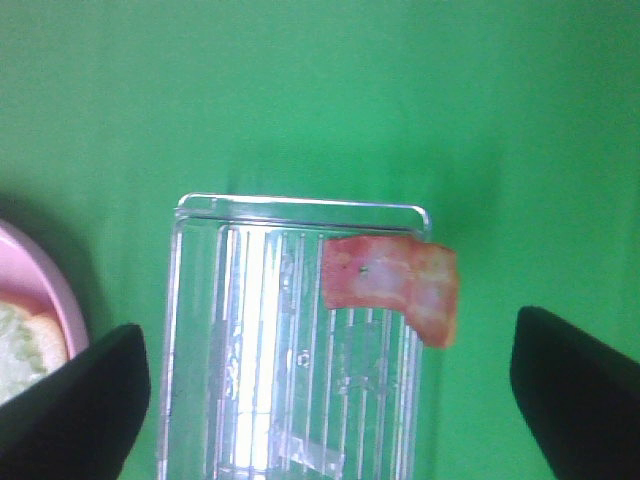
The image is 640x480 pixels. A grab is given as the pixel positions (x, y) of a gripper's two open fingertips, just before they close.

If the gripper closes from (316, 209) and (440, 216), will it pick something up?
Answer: No

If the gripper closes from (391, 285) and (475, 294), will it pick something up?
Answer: Yes

